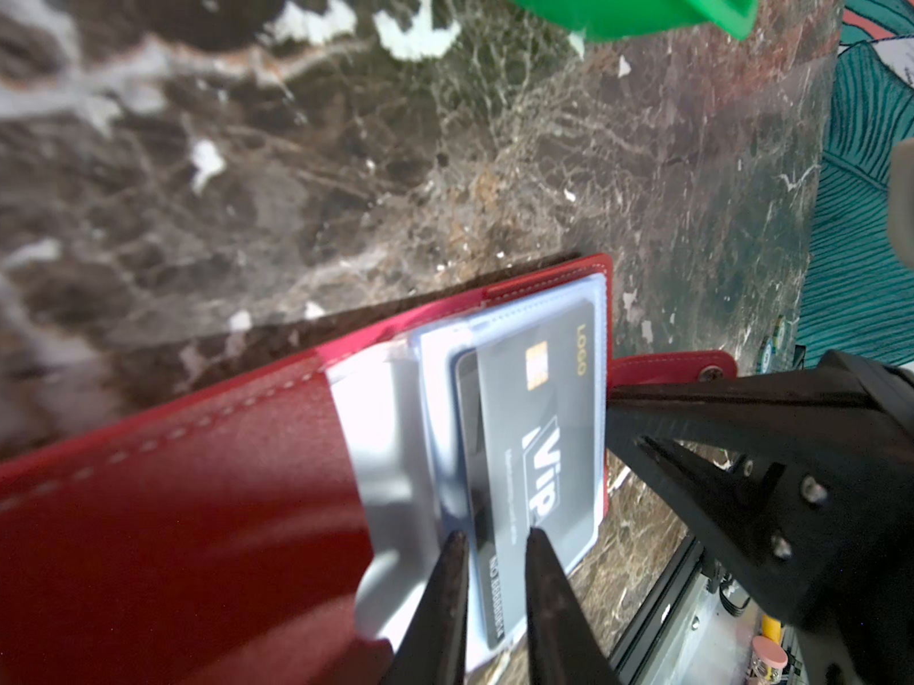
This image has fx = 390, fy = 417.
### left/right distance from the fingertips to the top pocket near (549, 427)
Right: 0.017m

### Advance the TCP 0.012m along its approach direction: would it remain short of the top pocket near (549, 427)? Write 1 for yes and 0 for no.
1

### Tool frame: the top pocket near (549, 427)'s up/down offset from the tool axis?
Up: 0.014m

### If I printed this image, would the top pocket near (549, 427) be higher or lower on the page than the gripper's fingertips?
Higher

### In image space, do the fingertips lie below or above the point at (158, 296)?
Below

